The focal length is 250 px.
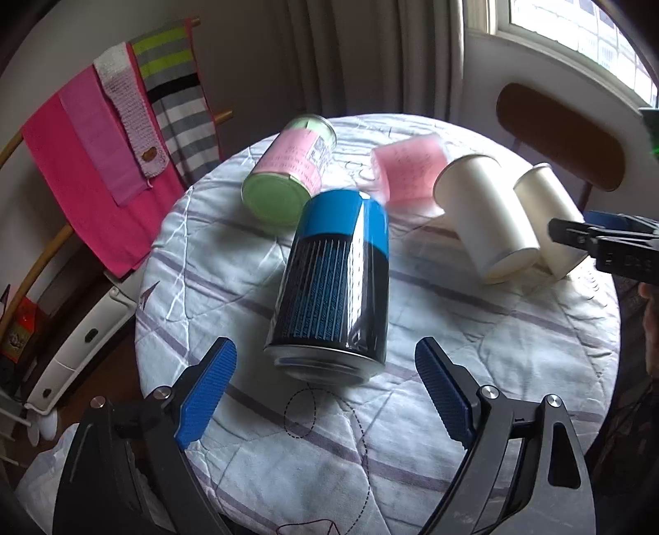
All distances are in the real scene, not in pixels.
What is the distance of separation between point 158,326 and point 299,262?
150 mm

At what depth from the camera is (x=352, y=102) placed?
2.915 feet

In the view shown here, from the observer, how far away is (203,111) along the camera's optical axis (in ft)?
2.384

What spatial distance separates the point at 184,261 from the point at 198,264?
21 mm

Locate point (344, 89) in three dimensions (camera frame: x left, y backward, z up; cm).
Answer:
(-8.7, -85.3, 75.5)

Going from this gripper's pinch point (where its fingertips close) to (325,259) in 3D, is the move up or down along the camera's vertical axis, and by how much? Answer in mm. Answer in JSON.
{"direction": "up", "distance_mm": 41}

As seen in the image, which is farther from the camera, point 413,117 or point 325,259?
point 413,117

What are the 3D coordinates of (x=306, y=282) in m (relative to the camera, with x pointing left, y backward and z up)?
(0.008, -0.123, -0.005)

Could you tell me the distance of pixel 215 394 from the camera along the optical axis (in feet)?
0.289

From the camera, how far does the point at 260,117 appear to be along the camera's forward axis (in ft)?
3.708

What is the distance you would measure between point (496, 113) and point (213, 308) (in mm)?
840

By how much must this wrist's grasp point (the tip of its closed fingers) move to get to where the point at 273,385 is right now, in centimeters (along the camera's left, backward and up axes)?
(3.2, -1.7, -3.8)

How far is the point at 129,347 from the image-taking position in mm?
956

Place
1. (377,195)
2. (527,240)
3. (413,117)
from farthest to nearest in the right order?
(413,117)
(377,195)
(527,240)

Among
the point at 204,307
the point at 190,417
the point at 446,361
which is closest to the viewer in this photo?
the point at 190,417

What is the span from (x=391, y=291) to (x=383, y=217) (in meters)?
0.054

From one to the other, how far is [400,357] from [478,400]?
0.087 m

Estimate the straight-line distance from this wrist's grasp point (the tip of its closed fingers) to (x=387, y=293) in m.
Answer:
0.042

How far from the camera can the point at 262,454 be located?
0.120 m

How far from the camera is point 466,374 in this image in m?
0.078

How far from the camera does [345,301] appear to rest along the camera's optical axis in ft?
0.378

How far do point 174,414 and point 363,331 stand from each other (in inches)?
3.33

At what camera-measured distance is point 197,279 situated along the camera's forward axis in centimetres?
20.9

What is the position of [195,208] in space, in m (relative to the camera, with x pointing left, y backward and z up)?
(0.155, -0.275, 0.076)

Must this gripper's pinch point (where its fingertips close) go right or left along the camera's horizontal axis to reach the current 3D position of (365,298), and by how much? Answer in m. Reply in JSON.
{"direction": "right", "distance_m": 0.020}

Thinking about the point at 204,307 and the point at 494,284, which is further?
the point at 204,307

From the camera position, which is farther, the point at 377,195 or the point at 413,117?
the point at 413,117
